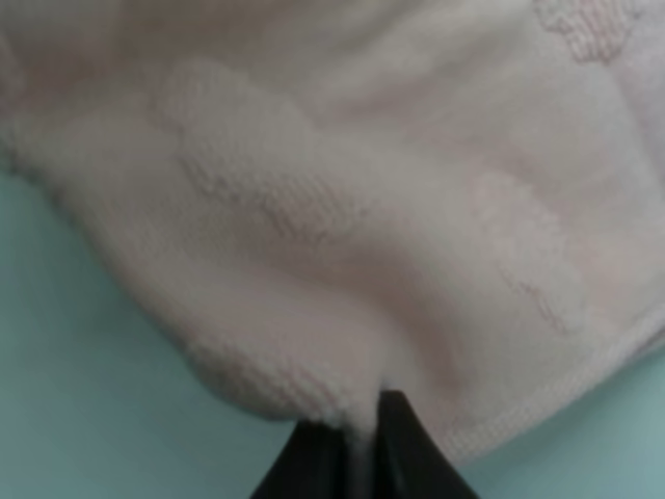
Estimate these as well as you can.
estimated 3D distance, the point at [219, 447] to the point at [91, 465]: 3 cm
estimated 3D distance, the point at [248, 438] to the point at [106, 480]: 4 cm
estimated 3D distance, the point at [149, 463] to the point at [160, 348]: 3 cm
